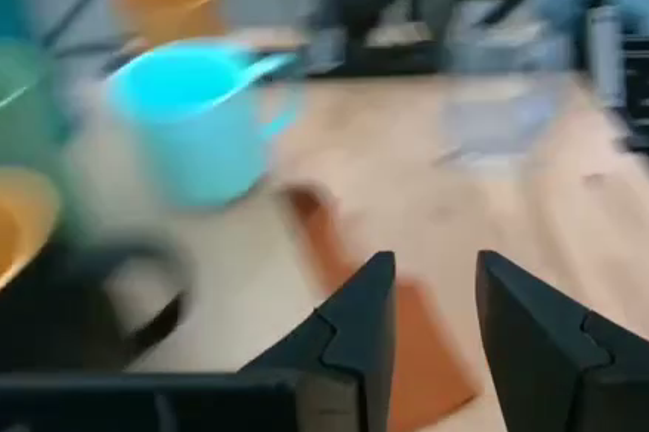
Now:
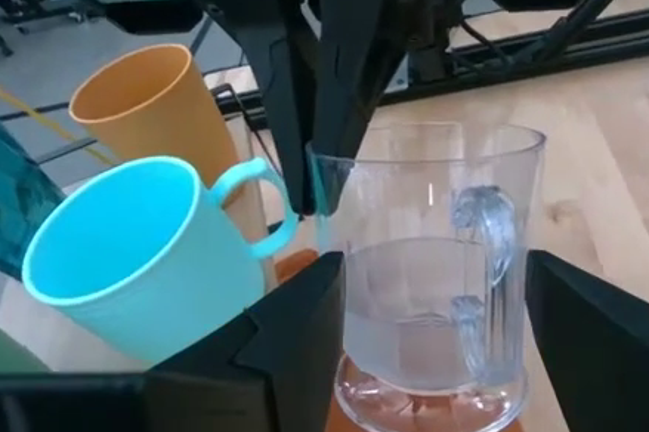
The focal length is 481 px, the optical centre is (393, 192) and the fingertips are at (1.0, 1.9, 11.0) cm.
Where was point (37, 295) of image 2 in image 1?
[126, 113]
